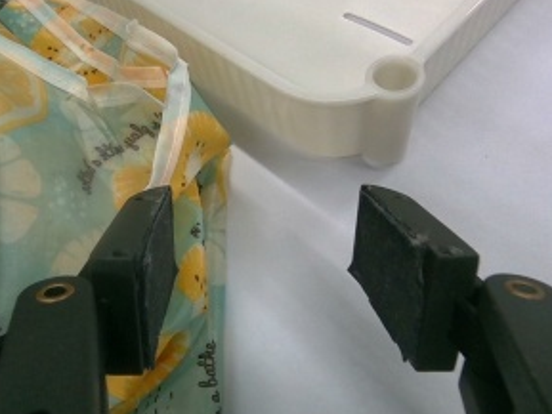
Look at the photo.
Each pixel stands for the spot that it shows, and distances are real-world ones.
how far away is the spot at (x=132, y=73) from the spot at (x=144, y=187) approximately 4.7 centimeters
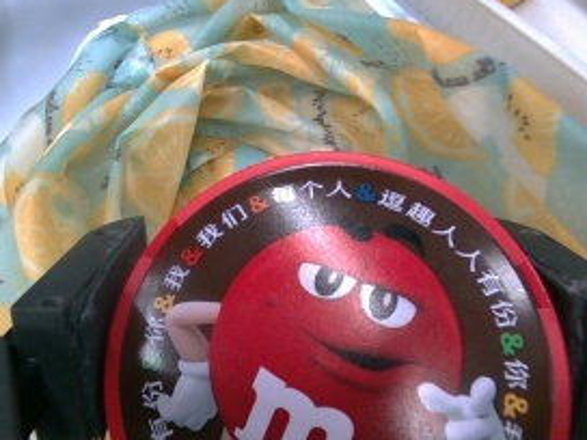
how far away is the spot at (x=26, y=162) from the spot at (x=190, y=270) approximately 15.3 centimeters
